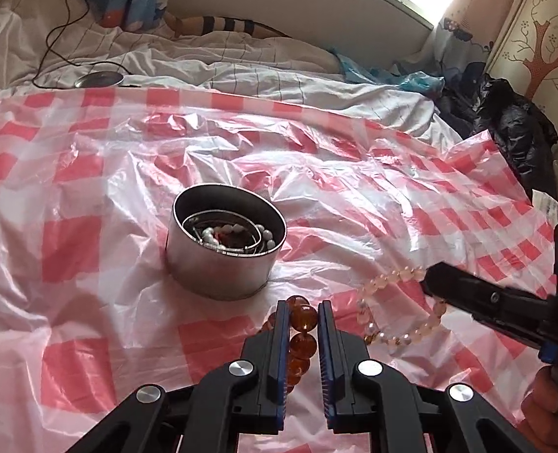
Depth estimate for point [370, 340], please. Report lengths in centimeters.
=> Looks like 24.4 centimetres.
how far away is point [129, 169] from the camera in this shot
Report lengths in centimeters.
=> The camera is 28.8 centimetres from point [129, 169].
Find out if point [122, 65] is farther than 100 centimetres from the camera
=> no
Find out if point [343, 179] is farther than 70 centimetres from the camera
=> no
What's the depth of point [430, 17] in this frame? Report lengths in centimeters.
=> It's roughly 104.9 centimetres from the lens.
How far into the scene is point [117, 335], counting from the camera? Report lengths in centimeters.
=> Around 17.5 centimetres.
Tell me the distance from the viewpoint to point [377, 31]. Report lengths in centimeters.
=> Its depth is about 104.5 centimetres.
